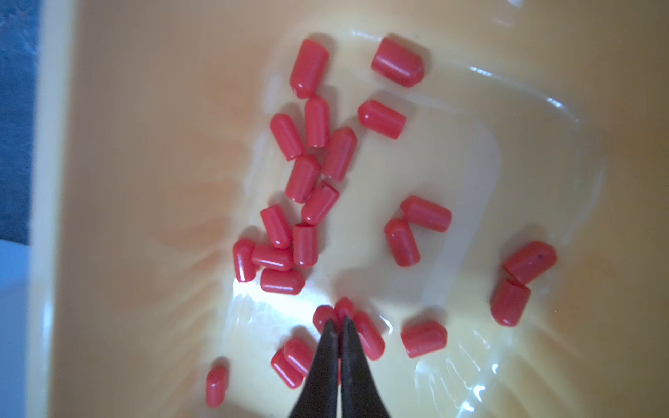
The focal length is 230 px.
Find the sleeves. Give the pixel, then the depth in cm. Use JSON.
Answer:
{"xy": [304, 173], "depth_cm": 9.7}

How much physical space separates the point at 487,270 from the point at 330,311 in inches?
2.88

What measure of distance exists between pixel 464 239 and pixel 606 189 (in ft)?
0.18

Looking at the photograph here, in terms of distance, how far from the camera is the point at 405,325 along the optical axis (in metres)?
0.11

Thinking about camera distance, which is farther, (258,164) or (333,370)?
(258,164)

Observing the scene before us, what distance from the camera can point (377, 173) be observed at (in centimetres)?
9.9

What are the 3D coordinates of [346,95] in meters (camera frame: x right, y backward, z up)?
(0.004, -0.096, 0.041)

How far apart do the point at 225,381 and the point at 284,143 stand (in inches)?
4.77

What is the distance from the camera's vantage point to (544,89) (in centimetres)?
8.9

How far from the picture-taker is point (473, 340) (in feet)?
0.36

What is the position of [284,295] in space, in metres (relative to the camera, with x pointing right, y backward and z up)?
(-0.025, -0.114, -0.042)

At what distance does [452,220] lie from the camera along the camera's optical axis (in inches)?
3.95

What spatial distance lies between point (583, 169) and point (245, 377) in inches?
7.07

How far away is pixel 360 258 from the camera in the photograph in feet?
0.35

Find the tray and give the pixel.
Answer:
[145, 182]

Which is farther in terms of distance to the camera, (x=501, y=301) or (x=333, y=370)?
(x=501, y=301)

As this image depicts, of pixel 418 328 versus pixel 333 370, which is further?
pixel 418 328

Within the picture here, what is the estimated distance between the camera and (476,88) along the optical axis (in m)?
0.09

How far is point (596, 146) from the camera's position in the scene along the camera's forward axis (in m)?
0.09
